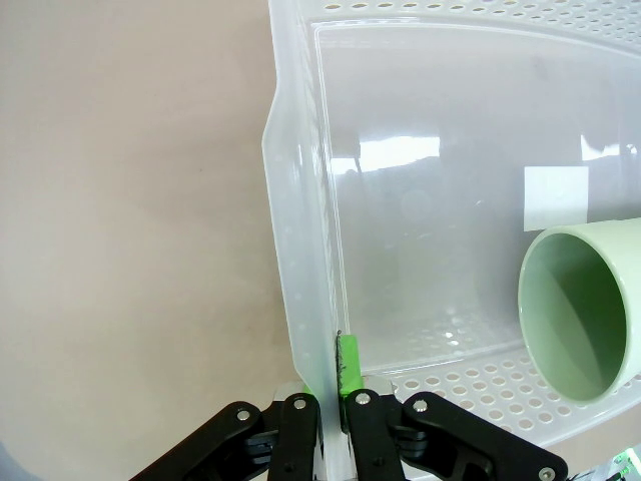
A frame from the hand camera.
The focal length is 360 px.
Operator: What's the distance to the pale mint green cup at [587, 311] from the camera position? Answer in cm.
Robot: 17.3 cm
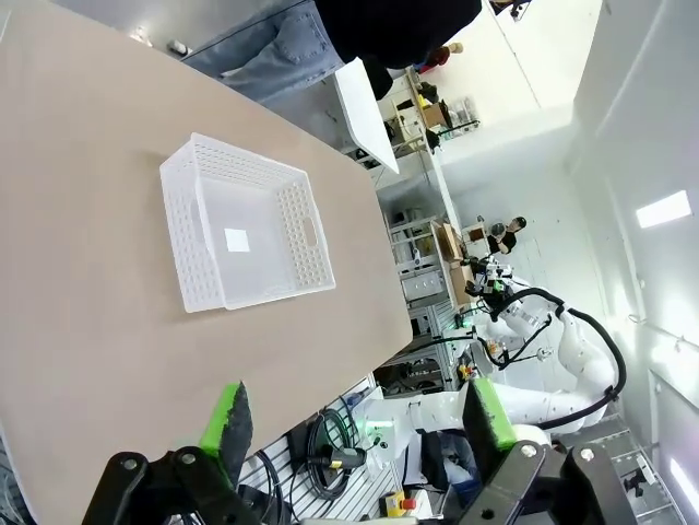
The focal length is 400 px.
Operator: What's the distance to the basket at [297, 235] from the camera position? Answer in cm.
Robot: 68.4 cm
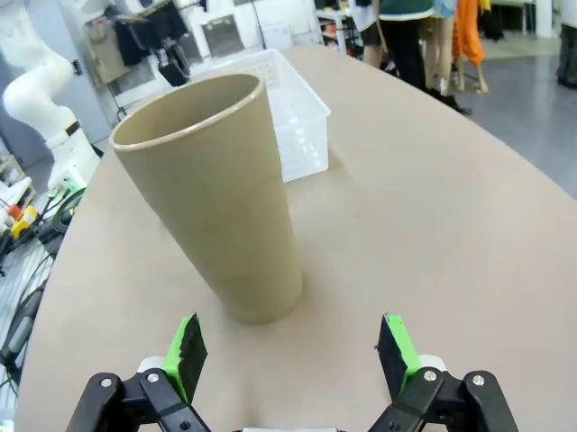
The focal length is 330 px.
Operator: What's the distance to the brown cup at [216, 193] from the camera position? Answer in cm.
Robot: 14.5 cm
